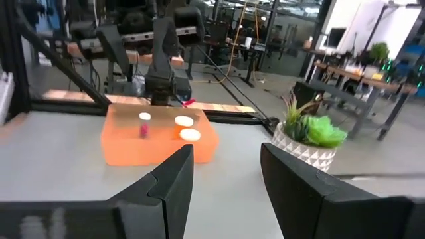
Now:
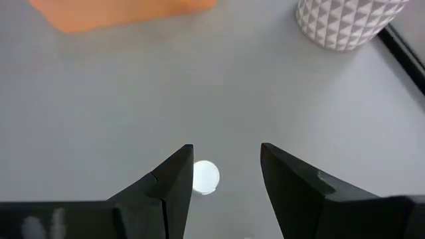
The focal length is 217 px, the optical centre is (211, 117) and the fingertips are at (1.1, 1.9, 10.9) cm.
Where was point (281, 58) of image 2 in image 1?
[256, 192]
